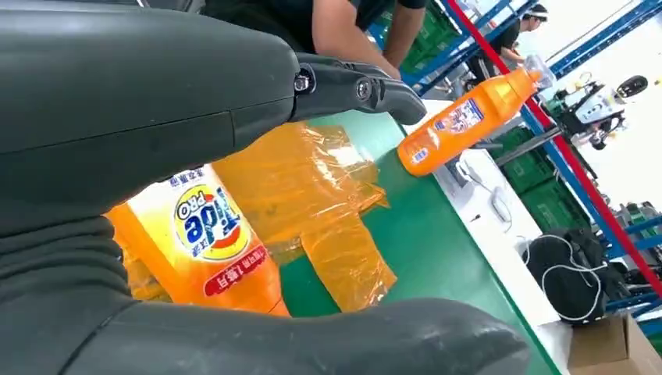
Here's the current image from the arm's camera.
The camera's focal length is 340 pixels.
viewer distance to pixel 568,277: 831 mm
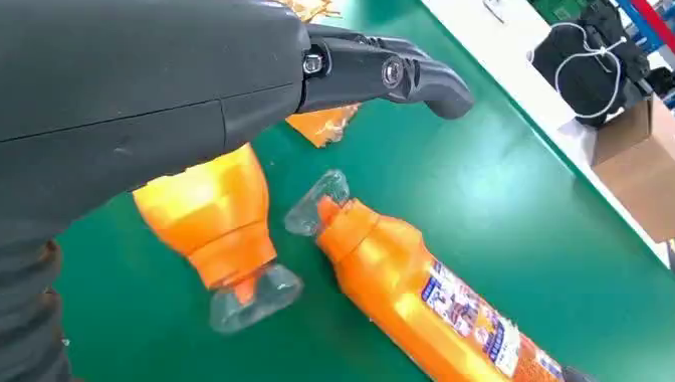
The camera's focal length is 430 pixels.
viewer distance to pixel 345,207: 349 mm
